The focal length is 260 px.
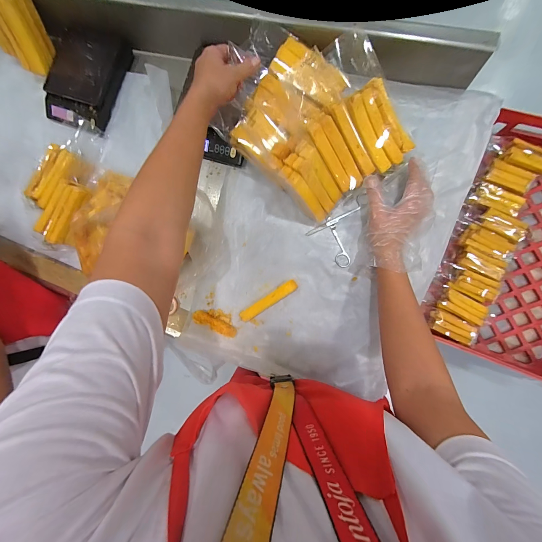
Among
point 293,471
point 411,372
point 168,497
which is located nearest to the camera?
point 168,497

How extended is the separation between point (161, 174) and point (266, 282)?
284 mm

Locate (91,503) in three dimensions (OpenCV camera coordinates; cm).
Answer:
(-8.9, 11.5, 12.9)

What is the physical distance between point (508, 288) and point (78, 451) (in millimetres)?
1156

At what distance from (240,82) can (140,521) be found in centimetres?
51.7

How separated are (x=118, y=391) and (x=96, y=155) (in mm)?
616

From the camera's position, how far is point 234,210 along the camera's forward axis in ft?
1.738

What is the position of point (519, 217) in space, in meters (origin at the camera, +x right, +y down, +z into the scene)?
(0.828, -0.177, 0.872)

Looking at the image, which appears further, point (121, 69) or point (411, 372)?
point (121, 69)

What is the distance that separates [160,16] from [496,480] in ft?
3.068

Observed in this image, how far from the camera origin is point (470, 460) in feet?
0.748

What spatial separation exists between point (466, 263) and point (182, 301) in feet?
2.946

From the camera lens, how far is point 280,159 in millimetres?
396

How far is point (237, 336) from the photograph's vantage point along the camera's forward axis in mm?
521

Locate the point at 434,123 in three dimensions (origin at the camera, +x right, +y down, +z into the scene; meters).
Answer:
(0.298, -0.268, 0.475)

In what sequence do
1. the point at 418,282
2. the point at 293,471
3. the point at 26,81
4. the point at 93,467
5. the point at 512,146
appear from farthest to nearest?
the point at 512,146 → the point at 26,81 → the point at 418,282 → the point at 293,471 → the point at 93,467

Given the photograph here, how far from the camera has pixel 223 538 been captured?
5.61 inches

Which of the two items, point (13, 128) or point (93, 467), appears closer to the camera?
point (93, 467)

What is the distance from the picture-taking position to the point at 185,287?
54.3 cm

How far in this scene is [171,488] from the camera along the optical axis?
170 millimetres

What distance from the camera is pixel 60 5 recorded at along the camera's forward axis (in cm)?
56.8

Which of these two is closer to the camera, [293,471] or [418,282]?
[293,471]

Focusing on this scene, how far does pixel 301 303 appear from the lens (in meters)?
0.502
